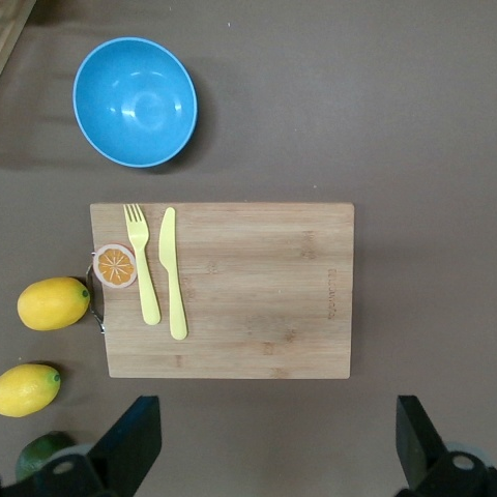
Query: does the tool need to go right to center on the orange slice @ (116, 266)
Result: No
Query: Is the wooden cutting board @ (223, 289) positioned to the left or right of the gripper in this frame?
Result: Left
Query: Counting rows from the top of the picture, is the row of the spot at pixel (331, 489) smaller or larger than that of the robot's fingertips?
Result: Larger
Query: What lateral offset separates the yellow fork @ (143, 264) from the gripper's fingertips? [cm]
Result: Left 19.4 cm
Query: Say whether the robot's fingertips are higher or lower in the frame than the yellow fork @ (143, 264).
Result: Lower
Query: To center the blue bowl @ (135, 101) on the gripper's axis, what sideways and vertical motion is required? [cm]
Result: Left 19.0 cm and up 21.2 cm
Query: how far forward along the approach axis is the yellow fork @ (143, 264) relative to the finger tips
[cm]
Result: Roughly 34.3 cm
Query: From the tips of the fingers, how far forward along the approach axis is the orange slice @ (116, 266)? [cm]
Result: Roughly 34.6 cm
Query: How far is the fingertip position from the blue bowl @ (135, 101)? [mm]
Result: Roughly 432 mm
